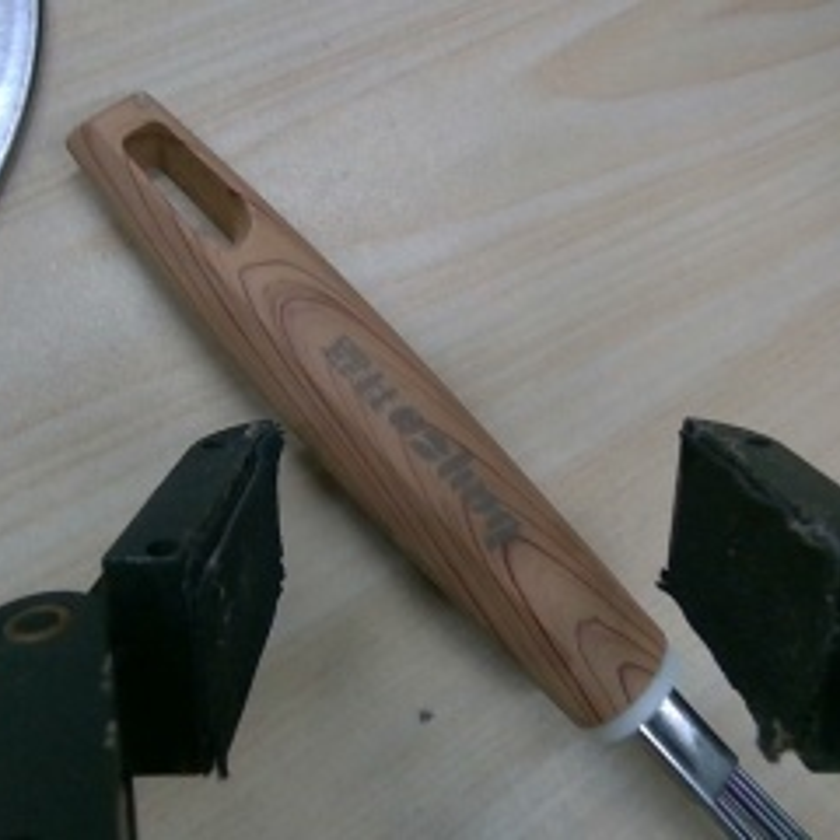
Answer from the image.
[INFO] camera depth of the whisk handle near (404, 449): 0.117 meters
[INFO] the whisk handle near (404, 449) grasp width: 0.023 meters
[INFO] length of the whisk handle near (404, 449): 0.130 meters
